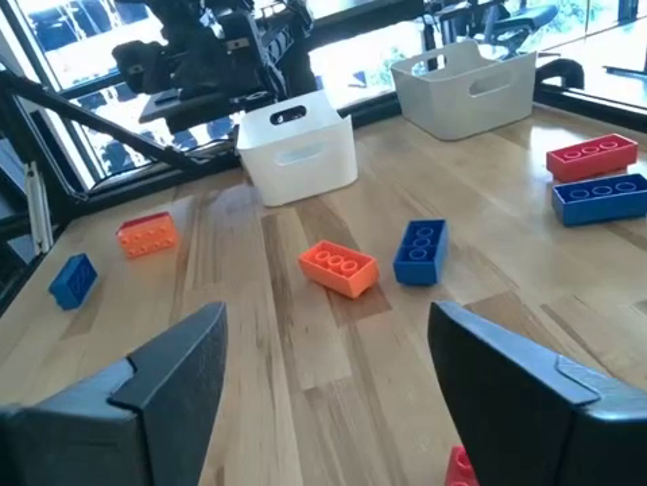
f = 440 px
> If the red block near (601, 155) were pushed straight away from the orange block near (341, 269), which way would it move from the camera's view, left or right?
Right.
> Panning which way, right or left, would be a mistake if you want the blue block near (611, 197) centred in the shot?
Left.
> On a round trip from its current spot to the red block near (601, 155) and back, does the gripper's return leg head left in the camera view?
Yes.
